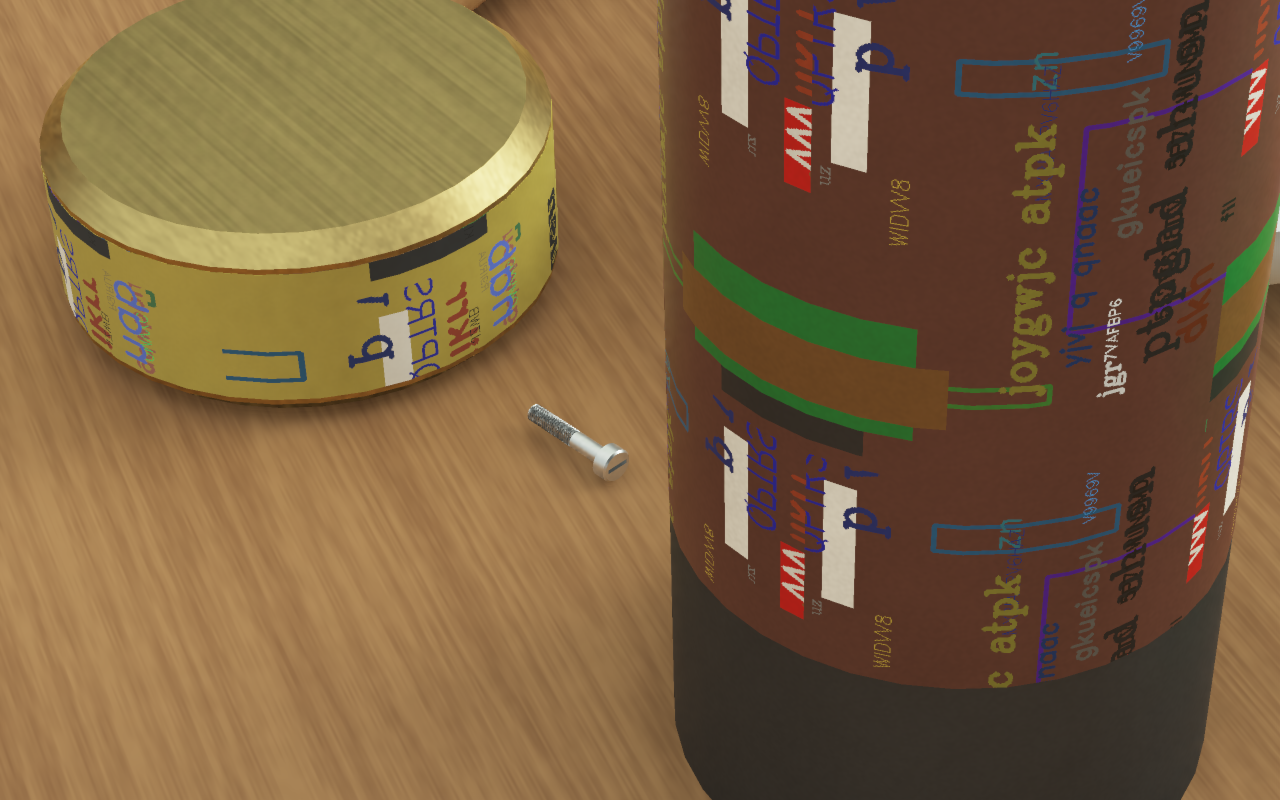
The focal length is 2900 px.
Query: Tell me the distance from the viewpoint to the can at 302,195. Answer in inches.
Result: That's 18.1 in.
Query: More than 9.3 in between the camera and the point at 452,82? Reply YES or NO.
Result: YES
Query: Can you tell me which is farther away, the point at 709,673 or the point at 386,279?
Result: I think the point at 386,279.
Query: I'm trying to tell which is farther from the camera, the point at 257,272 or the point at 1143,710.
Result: The point at 257,272 sits farther back.
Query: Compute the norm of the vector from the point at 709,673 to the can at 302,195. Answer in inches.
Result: Best guess: 4.6 in.
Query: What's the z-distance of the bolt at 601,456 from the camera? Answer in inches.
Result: It's 17.9 in away.
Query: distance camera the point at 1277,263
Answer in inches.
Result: Roughly 17.9 in from the viewpoint.
